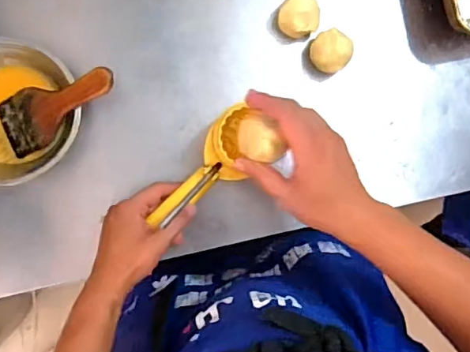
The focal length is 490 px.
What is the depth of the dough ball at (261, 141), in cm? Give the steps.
Edges: (259, 114), (259, 163)
Actual span: about 4.9 cm
Apparent span = 163 - 114 = 49 px
Distance = focal length * actual span / apparent span = 490 * 4.9 / 49 = 49.0 cm
